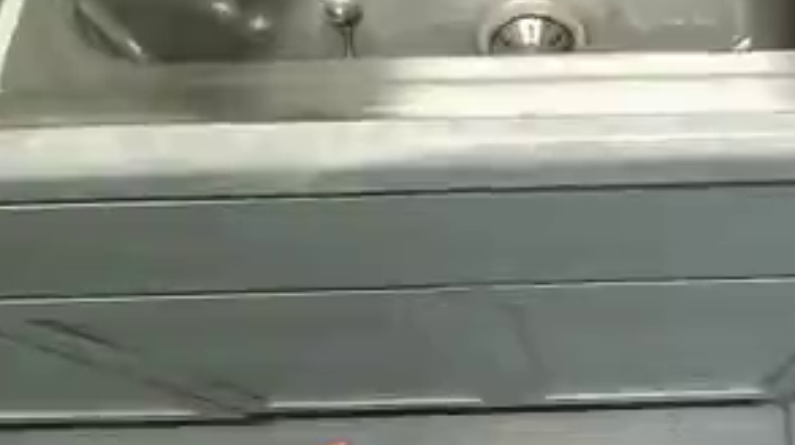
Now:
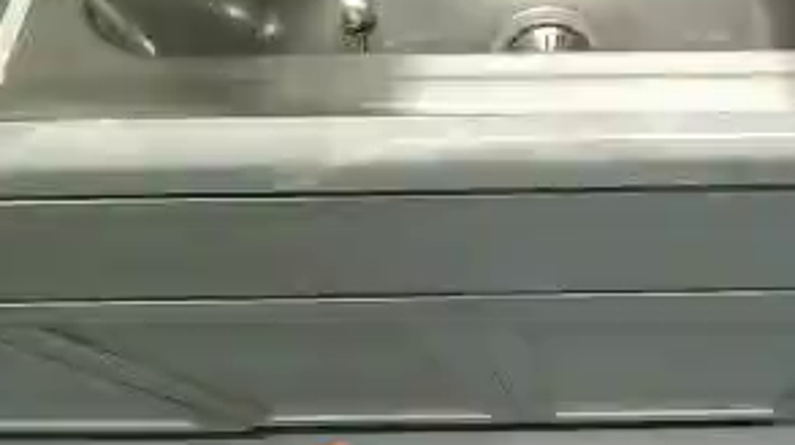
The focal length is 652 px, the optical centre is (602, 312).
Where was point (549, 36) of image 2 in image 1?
[534, 27]
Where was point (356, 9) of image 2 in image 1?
[342, 4]
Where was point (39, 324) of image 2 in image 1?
[38, 320]
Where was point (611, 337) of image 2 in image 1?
[600, 324]
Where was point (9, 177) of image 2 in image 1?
[9, 184]
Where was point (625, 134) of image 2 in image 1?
[605, 135]
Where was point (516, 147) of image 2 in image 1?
[501, 149]
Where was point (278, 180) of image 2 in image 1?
[270, 183]
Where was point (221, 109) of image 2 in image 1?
[213, 115]
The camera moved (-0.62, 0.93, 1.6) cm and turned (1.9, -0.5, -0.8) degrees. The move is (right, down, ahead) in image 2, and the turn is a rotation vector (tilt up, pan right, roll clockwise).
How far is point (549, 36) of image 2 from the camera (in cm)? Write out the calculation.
Match in image 1: (534, 27)
Lens distortion: small
Corrected for the turn = (534, 27) rotated by (-1.9, 0.5, 0.8) degrees = (544, 52)
Parallax in y = 52 − 36 = 16 px
Pixels from centre = 52 − 312 = -260 px
Depth = (focal length × move down − pixels from centre × move ahead) ÷ parallax = (652 × 0.93 − (-260) × 1.6) ÷ 16 = (606.36 − (-416)) ÷ 16 = 1022.36 ÷ 16 = 63.9 cm
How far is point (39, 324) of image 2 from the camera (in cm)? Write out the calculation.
Match in image 1: (38, 320)
Lens distortion: small
Corrected for the turn = (38, 320) rotated by (-1.9, 0.5, 0.8) degrees = (47, 334)
Parallax in y = 334 − 324 = 10 px
Pixels from centre = 334 − 312 = 22 px
Depth = (focal length × move down − pixels from centre × move ahead) ÷ parallax = (652 × 0.93 − 22 × 1.6) ÷ 10 = (606.36 − 35.2) ÷ 10 = 571.16 ÷ 10 = 57.1 cm
